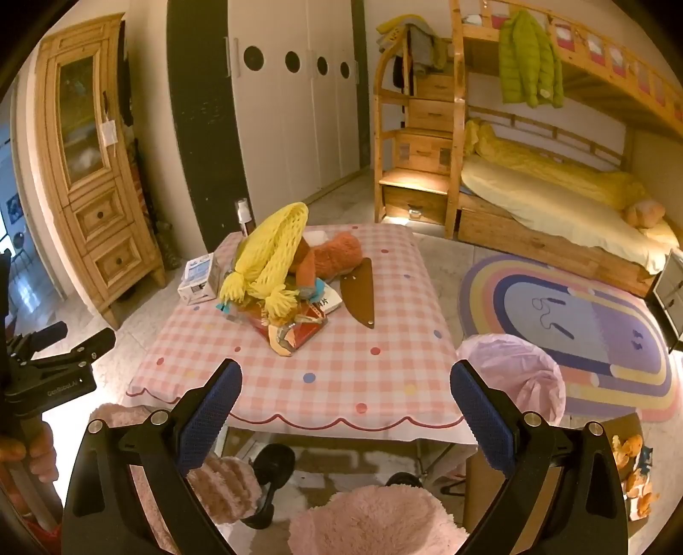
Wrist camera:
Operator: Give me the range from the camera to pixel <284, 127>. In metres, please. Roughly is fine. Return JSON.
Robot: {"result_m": 1.41}
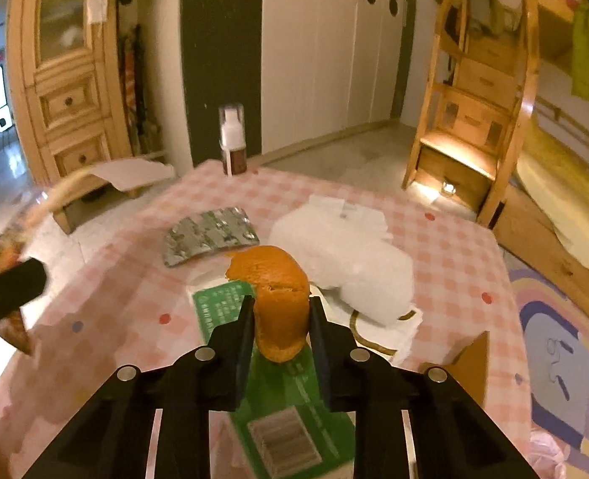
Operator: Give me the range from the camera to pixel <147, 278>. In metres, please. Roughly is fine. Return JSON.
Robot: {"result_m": 0.20}
